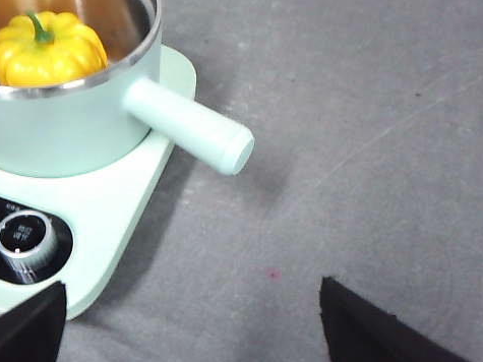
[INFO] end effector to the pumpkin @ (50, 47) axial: 0.232 m
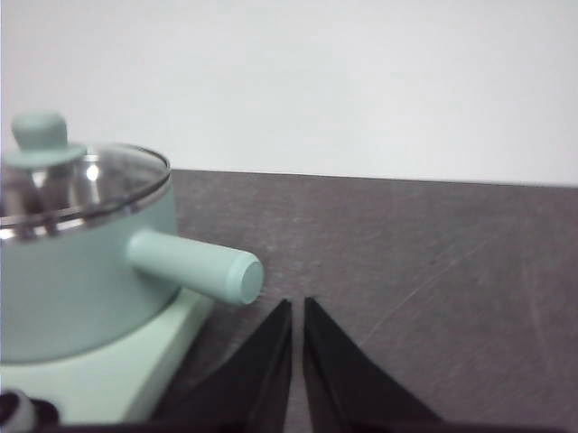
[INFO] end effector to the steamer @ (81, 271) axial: 0.105 m
